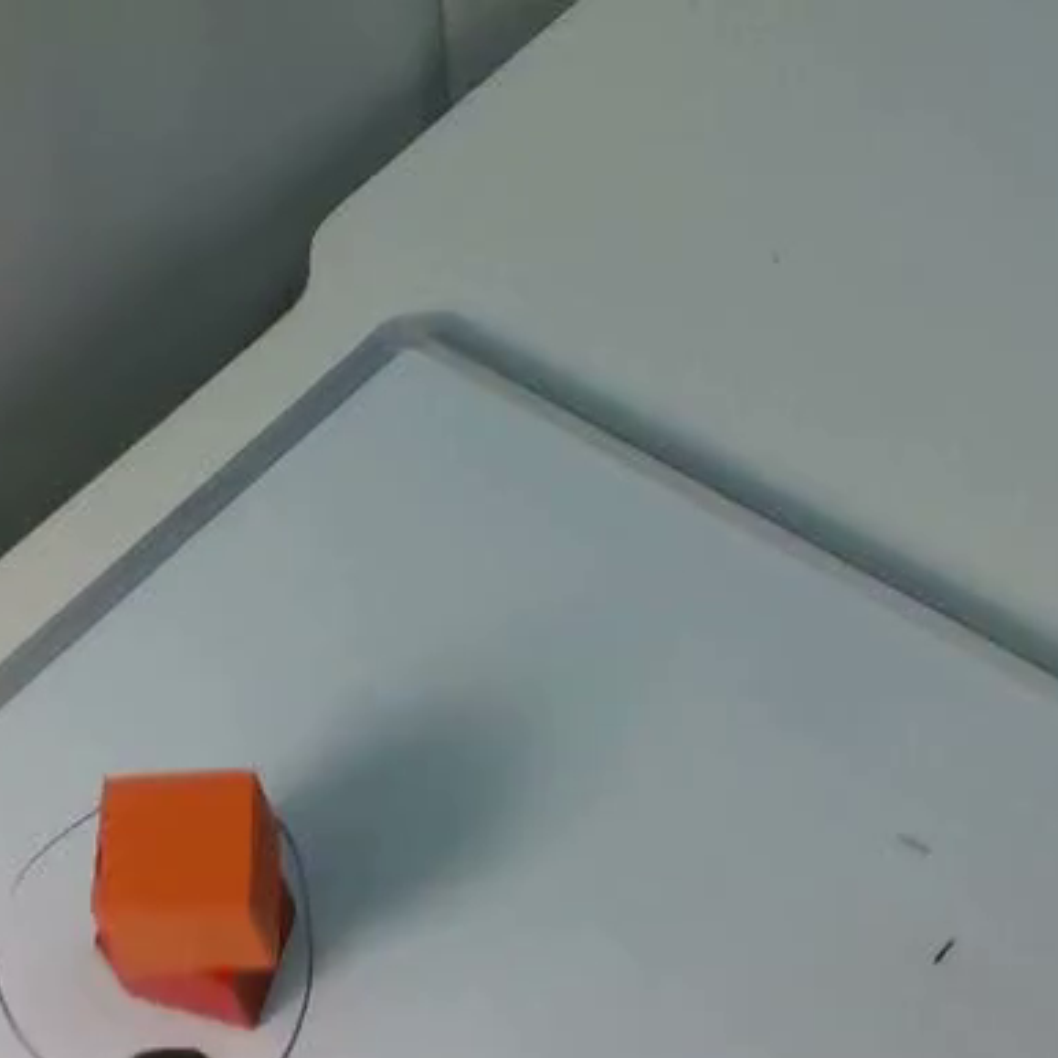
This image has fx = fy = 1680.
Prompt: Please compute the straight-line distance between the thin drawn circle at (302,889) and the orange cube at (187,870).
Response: approx. 11.0 cm

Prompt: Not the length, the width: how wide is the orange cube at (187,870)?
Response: approx. 5.7 cm

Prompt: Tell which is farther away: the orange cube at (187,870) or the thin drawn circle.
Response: the thin drawn circle

